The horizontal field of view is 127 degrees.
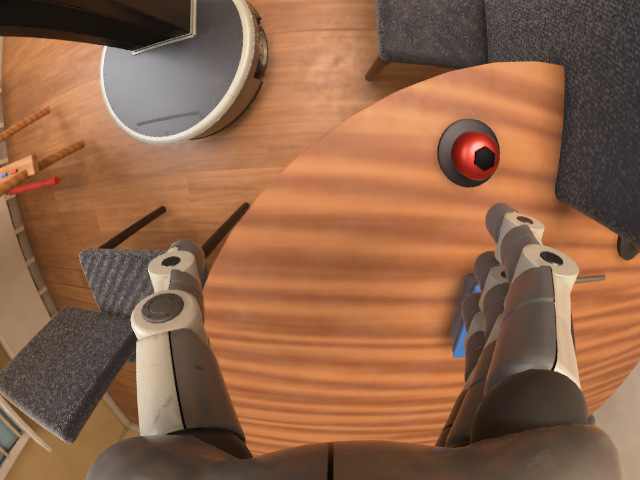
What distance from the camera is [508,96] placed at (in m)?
0.255

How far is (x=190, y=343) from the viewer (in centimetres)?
8.4

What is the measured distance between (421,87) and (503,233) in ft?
0.722

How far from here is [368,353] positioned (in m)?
0.421

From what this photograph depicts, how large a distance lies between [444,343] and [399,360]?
3.05 inches

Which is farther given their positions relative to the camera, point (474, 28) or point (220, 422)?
point (474, 28)

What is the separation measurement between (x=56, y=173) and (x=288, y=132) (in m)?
1.373

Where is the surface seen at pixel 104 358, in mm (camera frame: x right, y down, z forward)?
(-584, 321, 580)

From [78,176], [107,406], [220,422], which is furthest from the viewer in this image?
[107,406]

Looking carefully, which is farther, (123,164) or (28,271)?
(28,271)

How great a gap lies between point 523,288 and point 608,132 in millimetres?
303

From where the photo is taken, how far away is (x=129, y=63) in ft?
2.204

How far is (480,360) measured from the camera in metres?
0.088

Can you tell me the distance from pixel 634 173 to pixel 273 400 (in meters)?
0.643

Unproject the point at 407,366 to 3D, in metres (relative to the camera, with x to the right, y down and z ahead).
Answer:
(0.145, 0.210, 0.431)

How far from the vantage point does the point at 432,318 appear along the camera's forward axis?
0.387 meters

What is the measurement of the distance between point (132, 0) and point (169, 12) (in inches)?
6.31

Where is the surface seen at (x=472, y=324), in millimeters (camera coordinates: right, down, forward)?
(85, 47, 141)

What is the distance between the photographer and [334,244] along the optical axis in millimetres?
347

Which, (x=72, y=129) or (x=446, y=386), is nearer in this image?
(x=446, y=386)

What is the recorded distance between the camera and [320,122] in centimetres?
98.6

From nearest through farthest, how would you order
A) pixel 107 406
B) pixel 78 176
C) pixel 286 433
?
pixel 286 433 → pixel 78 176 → pixel 107 406

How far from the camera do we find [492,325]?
0.336 feet
